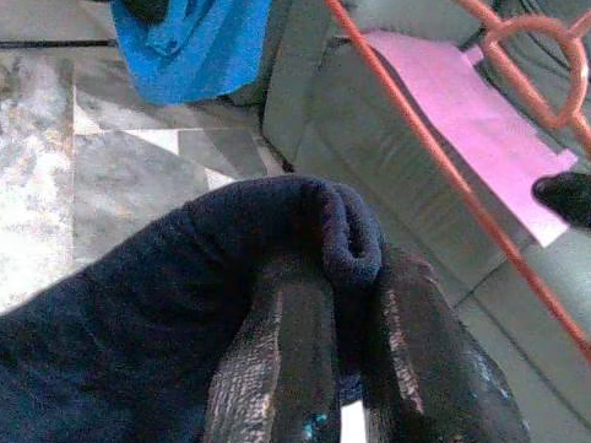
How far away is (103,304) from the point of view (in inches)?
3.86

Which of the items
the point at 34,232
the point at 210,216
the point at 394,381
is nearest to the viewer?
the point at 394,381

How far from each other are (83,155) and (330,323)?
113.8 centimetres

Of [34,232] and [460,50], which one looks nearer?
[34,232]

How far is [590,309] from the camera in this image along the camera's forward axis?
31.56 inches

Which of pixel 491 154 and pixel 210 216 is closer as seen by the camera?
pixel 210 216

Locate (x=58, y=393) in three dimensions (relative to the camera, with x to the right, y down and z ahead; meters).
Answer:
(-0.049, 0.035, 0.103)

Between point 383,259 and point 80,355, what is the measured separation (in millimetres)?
65

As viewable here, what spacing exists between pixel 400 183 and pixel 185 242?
93.2 cm

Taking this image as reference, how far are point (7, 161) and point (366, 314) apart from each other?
44.02 inches

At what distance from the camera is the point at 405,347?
0.201 feet

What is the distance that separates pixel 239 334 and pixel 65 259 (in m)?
0.941

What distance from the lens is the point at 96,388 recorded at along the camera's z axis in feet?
0.339

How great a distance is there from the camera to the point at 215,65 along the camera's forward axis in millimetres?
1112

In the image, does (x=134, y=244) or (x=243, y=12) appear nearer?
(x=134, y=244)

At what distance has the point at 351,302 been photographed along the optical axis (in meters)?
0.076

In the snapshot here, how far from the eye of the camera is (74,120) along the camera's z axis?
115.7 centimetres

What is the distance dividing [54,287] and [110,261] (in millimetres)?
14

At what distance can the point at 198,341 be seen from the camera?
9.9 centimetres

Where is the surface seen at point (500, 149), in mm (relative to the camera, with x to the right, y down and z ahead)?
(401, -141, 970)

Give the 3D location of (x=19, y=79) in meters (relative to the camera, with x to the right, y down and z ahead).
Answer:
(-0.648, -0.333, 1.190)

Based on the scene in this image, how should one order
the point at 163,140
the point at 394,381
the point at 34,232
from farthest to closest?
1. the point at 163,140
2. the point at 34,232
3. the point at 394,381

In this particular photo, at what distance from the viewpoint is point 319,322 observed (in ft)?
0.219
